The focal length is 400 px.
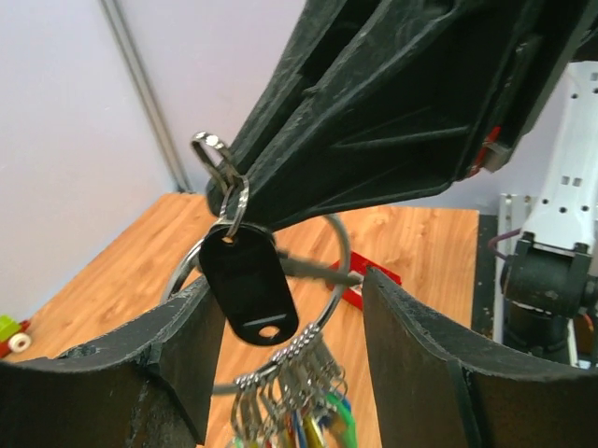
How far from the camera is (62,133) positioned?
739 mm

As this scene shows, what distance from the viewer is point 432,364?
2.91 inches

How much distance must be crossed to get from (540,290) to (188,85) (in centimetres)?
74.7

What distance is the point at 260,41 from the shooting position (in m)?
0.735

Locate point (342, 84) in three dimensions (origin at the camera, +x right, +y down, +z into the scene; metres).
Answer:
(0.011, -0.036, 0.104)

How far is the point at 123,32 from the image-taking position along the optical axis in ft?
2.685

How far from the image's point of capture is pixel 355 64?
0.103 metres

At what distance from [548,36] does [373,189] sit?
0.214 ft

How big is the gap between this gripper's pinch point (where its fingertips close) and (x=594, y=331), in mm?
434

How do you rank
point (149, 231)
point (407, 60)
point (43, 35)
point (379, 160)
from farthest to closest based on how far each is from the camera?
point (149, 231), point (43, 35), point (379, 160), point (407, 60)

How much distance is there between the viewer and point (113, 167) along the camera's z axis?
84.8cm

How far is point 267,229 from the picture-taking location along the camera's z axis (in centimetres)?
11.9

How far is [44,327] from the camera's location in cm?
67.4

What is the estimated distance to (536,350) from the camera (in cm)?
46.6

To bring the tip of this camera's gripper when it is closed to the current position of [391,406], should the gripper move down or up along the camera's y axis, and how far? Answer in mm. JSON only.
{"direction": "down", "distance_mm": 28}

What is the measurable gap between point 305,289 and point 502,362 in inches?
22.42

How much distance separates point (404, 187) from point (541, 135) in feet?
2.100

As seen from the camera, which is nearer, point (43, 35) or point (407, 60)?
point (407, 60)

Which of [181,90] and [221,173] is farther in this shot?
[181,90]

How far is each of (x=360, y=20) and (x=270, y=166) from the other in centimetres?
4.8

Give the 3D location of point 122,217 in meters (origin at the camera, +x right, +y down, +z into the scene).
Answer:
(-0.384, -0.013, 0.878)

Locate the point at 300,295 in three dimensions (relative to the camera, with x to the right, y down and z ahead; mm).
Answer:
(2, 110, 625)

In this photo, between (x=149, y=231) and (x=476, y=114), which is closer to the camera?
(x=476, y=114)

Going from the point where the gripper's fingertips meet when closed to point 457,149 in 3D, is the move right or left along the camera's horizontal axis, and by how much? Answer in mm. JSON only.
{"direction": "right", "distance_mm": 52}

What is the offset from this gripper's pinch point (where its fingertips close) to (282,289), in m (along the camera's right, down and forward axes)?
(-0.003, 0.001, -0.028)

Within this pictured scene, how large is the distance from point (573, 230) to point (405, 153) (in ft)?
1.164

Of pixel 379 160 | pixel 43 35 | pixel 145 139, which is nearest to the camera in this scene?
pixel 379 160
